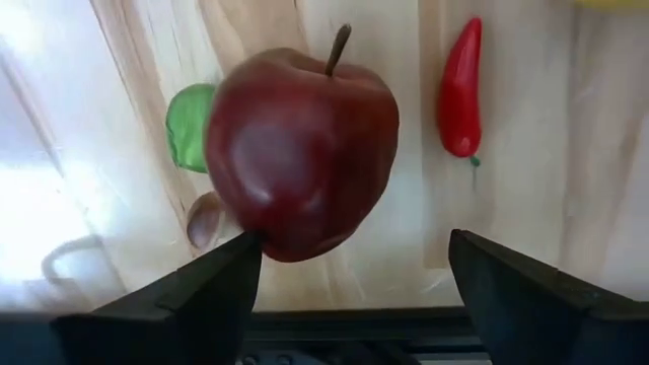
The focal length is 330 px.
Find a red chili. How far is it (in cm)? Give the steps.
Location: (460, 91)
Edge pixels: (458, 157), (459, 33)
Size in the image = sqrt((459 - 458)**2 + (157 - 33)**2) = 124 px
Physical size ~ 4.8 cm
Depth = focal length * physical size / size in the image = 330 * 4.8 / 124 = 12.8 cm
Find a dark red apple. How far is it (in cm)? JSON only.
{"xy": [299, 152], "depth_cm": 9.0}
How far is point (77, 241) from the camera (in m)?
0.193
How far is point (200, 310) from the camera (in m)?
0.066
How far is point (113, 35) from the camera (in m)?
0.138
